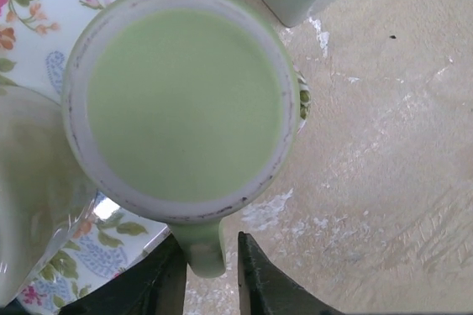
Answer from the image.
Tell me the width of the green mug in the real world. Answer in meters. 0.056 m.
In this picture, how far from the camera is the green mug, in meters? 0.084 m.
